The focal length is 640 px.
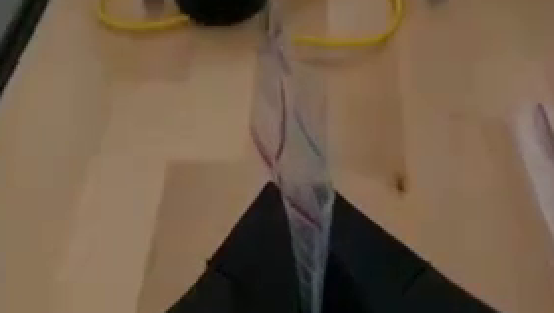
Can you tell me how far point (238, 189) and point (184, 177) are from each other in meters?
0.031

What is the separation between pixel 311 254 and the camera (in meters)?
0.081

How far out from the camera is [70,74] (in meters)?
0.403

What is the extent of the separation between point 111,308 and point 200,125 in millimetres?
118

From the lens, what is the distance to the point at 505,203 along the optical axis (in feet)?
1.087

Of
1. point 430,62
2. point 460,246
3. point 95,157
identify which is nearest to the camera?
point 460,246

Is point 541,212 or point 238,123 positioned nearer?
point 541,212

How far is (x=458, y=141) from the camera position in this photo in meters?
0.358

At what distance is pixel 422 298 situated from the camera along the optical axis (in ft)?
0.218

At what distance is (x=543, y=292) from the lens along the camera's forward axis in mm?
301

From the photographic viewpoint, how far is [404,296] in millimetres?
67

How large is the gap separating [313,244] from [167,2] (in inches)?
15.39

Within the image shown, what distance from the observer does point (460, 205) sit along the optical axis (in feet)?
1.086

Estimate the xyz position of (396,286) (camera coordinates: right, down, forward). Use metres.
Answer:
(0.012, 0.013, 0.069)

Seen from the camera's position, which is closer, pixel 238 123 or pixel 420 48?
pixel 238 123

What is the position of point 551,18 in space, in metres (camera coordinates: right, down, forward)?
(0.177, -0.090, 0.421)

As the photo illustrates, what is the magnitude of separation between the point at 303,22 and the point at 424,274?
0.370 metres

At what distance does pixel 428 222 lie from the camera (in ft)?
1.069

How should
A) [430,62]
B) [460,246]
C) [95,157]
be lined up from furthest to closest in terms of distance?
[430,62] > [95,157] > [460,246]

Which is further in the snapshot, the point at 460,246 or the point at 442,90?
the point at 442,90

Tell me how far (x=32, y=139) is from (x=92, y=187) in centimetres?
5.6

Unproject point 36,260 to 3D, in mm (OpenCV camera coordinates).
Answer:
(-121, 52, 316)
